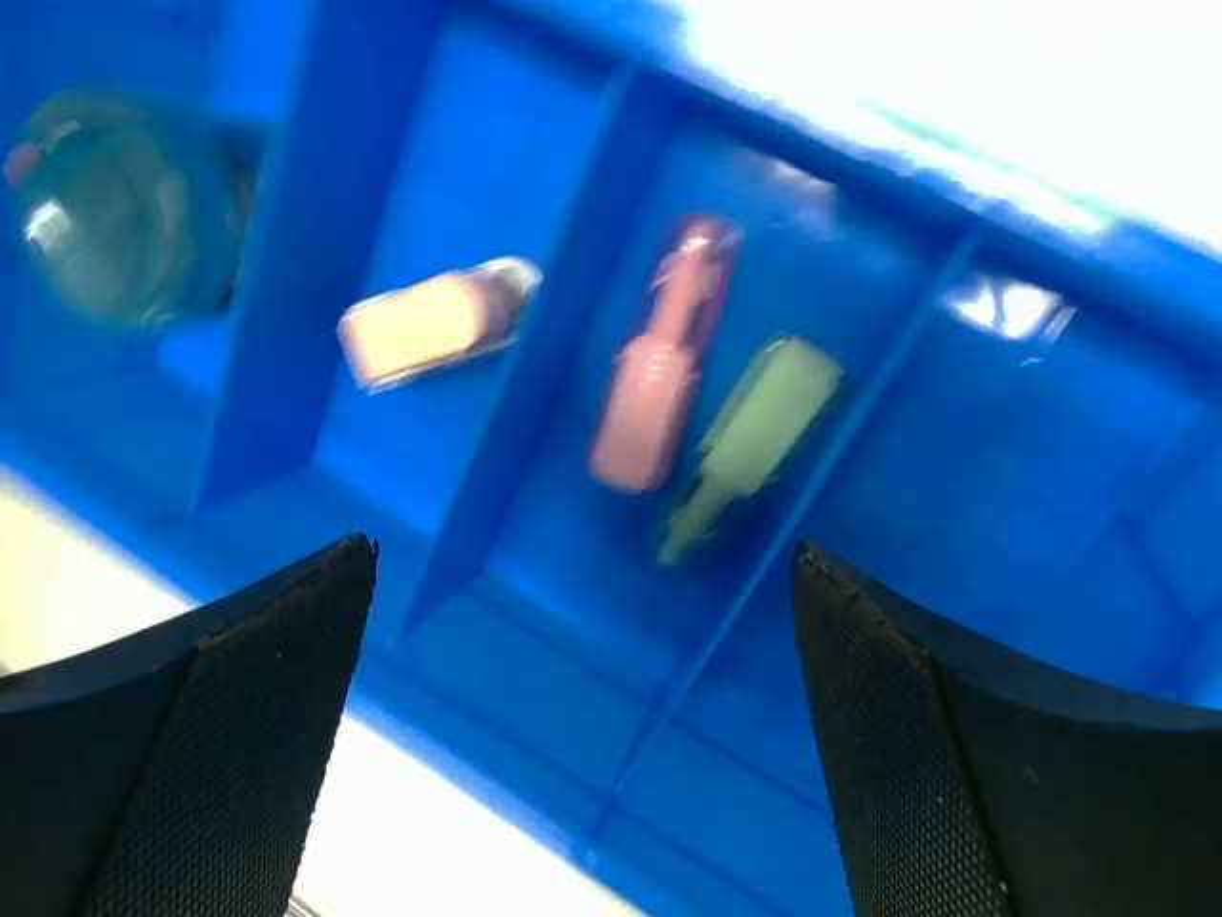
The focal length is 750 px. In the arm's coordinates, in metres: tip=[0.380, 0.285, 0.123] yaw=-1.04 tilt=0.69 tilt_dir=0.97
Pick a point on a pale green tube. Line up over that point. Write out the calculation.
Pale green tube: pixel (755, 440)
Going straight down, the gripper lands at: (695, 444)
Offset right in the picture ≈ 0.021 m
Offset up in the picture ≈ 0.006 m
Picture right, in the arm's axes = (cos(yaw), sin(yaw)) = (cos(-1.04), sin(-1.04)) = (0.506, -0.862)
Picture up, in the arm's axes = (-sin(yaw), cos(yaw)) = (0.862, 0.506)
Move = offset right * picture right + offset up * picture up = 0.021 * (0.506, -0.862) + 0.006 * (0.862, 0.506) = (0.016, -0.015) m
Goal = tip + move = (0.380, 0.285) + (0.016, -0.015) = (0.396, 0.270) m
Distance to move = sqrt(0.016^2 + (-0.015)^2) = 0.022 m
Lined up already (within 0.02 m)? 0.022 >= 0.02, so no
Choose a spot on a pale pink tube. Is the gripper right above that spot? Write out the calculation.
Pale pink tube: pixel (430, 325)
Going straight down, the gripper lands at: (695, 444)
Offset right in the picture ≈ -0.071 m
Offset up in the picture ≈ 0.038 m
Picture right, in the arm's axes = (cos(yaw), sin(yaw)) = (cos(-1.04), sin(-1.04)) = (0.506, -0.862)
Picture up, in the arm's axes = (-sin(yaw), cos(yaw)) = (0.862, 0.506)
Move = offset right * picture right + offset up * picture up = -0.071 * (0.506, -0.862) + 0.038 * (0.862, 0.506) = (-0.003, 0.080) m
Goal = tip + move = (0.380, 0.285) + (-0.003, 0.080) = (0.377, 0.365) m
Distance to move = sqrt((-0.003)^2 + 0.080^2) = 0.080 m
Lined up (within 0.02 m)? 0.080 >= 0.02, so no
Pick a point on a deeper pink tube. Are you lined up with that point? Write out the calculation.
Deeper pink tube: pixel (659, 365)
Going straight down, the gripper lands at: (695, 444)
Offset right in the picture ≈ -0.009 m
Offset up in the picture ≈ 0.026 m
Picture right, in the arm's axes = (cos(yaw), sin(yaw)) = (cos(-1.04), sin(-1.04)) = (0.506, -0.862)
Picture up, in the arm's axes = (-sin(yaw), cos(yaw)) = (0.862, 0.506)
Move = offset right * picture right + offset up * picture up = -0.009 * (0.506, -0.862) + 0.026 * (0.862, 0.506) = (0.018, 0.021) m
Goal = tip + move = (0.380, 0.285) + (0.018, 0.021) = (0.398, 0.306) m
Distance to move = sqrt(0.018^2 + 0.021^2) = 0.028 m
Lined up (within 0.02 m)? 0.028 >= 0.02, so no
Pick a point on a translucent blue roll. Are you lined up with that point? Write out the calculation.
Translucent blue roll: pixel (105, 230)
Going straight down, the gripper lands at: (695, 444)
Offset right in the picture ≈ -0.148 m
Offset up in the picture ≈ 0.064 m
Picture right, in the arm's axes = (cos(yaw), sin(yaw)) = (cos(-1.04), sin(-1.04)) = (0.506, -0.862)
Picture up, in the arm's axes = (-sin(yaw), cos(yaw)) = (0.862, 0.506)
Move = offset right * picture right + offset up * picture up = -0.148 * (0.506, -0.862) + 0.064 * (0.862, 0.506) = (-0.020, 0.160) m
Goal = tip + move = (0.380, 0.285) + (-0.020, 0.160) = (0.360, 0.445) m
Distance to move = sqrt((-0.020)^2 + 0.160^2) = 0.161 m
Lined up (within 0.02 m)? 0.161 >= 0.02, so no
